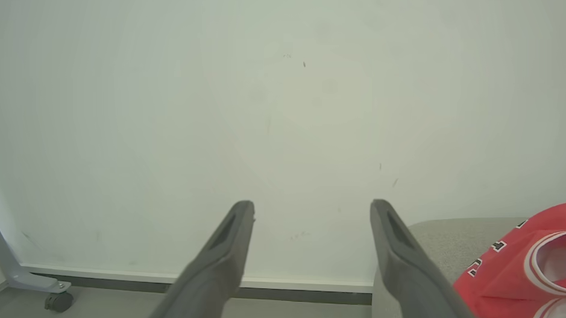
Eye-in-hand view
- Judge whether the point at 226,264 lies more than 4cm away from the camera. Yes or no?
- yes
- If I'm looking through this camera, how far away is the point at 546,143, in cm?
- That's 50.2cm.
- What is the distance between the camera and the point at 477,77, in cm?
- About 51.1cm.
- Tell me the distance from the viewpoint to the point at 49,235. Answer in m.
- The camera is 0.939m from the point at 49,235.
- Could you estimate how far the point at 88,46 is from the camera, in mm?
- It's 703mm away.
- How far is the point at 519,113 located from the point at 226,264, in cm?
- It comes to 62.6cm.
